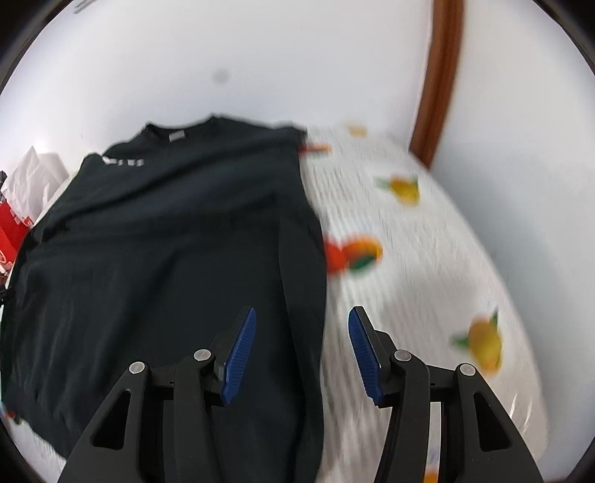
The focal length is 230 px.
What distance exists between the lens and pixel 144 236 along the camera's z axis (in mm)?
227

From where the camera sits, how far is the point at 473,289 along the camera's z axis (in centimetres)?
19.8

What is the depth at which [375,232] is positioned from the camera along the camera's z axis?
0.245m

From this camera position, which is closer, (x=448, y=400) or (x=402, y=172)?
(x=448, y=400)

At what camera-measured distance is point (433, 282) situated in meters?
0.205

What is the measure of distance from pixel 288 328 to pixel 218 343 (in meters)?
0.081

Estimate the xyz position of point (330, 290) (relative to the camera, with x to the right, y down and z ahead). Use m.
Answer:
(0.025, 0.033, 0.197)

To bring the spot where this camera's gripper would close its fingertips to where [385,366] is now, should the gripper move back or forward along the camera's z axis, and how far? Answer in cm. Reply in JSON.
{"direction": "back", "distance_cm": 5.9}

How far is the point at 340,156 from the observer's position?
360mm

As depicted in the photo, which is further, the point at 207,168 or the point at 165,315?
the point at 207,168

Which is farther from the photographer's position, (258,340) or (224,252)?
(224,252)

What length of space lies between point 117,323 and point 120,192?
0.759ft

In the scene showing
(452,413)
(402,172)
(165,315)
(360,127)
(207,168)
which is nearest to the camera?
(452,413)

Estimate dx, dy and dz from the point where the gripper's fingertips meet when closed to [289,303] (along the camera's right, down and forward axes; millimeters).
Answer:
(-9, 1, 37)

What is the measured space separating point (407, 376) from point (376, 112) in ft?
1.751

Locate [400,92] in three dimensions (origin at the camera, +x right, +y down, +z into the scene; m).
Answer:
(0.224, -0.361, 0.392)

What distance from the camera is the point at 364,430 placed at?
121mm

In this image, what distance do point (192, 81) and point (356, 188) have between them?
1.306ft

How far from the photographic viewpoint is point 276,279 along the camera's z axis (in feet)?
0.610

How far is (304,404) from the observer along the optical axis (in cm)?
12.5

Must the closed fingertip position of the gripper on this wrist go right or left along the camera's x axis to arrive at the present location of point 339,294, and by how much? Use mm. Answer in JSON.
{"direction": "right", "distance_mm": 32}

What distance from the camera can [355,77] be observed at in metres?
0.371

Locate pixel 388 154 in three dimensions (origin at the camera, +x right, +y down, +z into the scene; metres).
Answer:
(0.163, -0.185, 0.385)

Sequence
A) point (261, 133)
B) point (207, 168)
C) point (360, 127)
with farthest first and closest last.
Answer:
1. point (360, 127)
2. point (261, 133)
3. point (207, 168)

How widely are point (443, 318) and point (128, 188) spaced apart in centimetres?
44.2

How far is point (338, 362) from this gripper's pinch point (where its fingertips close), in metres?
0.059

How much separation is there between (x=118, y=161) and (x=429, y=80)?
0.694 meters
